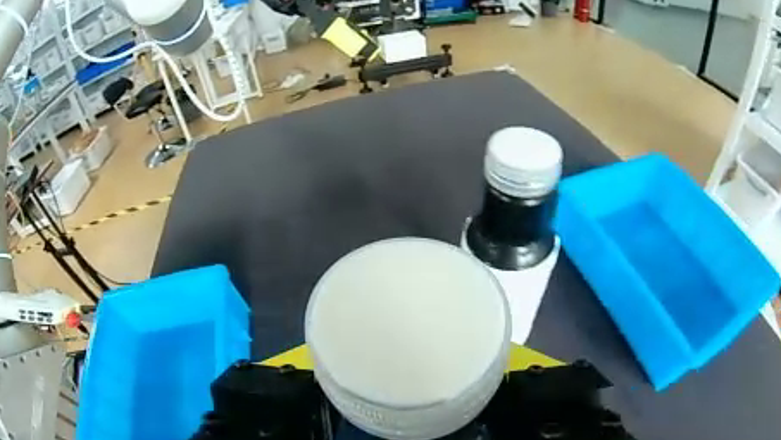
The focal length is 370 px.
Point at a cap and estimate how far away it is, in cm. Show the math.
Pixel: (523, 166)
Endpoints: (485, 157), (560, 167)
Apparent size = sqrt((560 - 485)**2 + (167 - 157)**2) = 76 px
True size ~ 4.0 cm
Distance from the camera = focal length * true size / apparent size = 370 * 4.0 / 76 = 19.5 cm
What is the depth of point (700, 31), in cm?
233.2
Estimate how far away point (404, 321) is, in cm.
7.3
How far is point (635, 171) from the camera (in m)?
0.378
